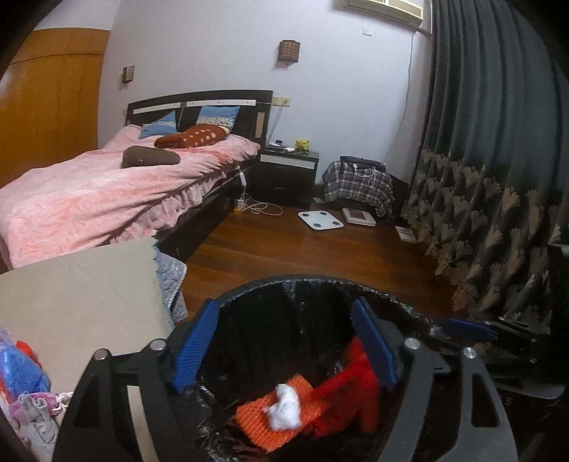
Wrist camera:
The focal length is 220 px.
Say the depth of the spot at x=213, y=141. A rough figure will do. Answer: 153cm.
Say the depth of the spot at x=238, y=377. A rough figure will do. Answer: 26cm.
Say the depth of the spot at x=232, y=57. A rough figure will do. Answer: 156cm.
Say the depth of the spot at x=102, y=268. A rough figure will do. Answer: 28cm.
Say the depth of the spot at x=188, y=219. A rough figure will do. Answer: 101cm.
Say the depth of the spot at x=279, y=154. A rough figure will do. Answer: 167cm.
